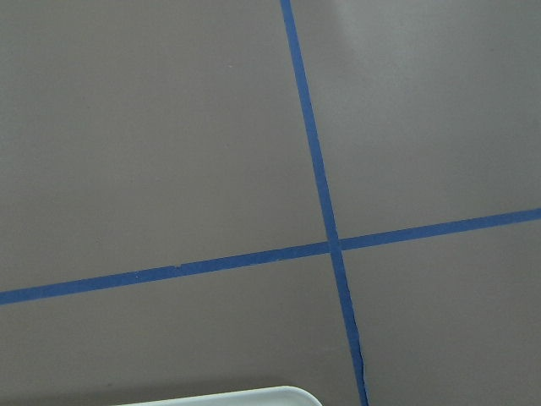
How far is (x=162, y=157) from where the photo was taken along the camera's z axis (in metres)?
0.348

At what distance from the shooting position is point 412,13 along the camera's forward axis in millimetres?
405

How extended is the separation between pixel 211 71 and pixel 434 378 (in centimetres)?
33.2

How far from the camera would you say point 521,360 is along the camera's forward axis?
32.8cm

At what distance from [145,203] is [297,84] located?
17.9 cm

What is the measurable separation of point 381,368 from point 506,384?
0.106m

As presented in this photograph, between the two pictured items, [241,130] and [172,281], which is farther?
[241,130]

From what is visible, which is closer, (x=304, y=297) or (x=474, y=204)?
(x=304, y=297)

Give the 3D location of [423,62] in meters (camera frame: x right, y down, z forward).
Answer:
(0.153, -0.143, 0.392)

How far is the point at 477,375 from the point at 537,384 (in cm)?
5.2

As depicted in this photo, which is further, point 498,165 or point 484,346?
point 498,165

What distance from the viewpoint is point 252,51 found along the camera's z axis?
381 millimetres

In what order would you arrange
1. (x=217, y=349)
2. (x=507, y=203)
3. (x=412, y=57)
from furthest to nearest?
(x=412, y=57)
(x=507, y=203)
(x=217, y=349)

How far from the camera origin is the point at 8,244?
1.050 feet

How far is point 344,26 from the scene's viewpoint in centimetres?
39.6

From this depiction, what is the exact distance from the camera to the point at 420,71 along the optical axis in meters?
0.389

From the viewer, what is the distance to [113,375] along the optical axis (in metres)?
0.302

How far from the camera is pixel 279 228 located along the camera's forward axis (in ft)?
1.115

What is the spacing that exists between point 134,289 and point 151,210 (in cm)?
6.7

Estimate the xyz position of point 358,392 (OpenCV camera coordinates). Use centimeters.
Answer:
(7.0, 14.9, 31.2)

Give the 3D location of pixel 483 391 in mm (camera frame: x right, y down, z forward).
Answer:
(173, 152, 320)

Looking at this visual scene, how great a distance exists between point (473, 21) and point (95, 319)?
1.514 ft

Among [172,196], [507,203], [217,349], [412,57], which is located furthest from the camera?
[412,57]
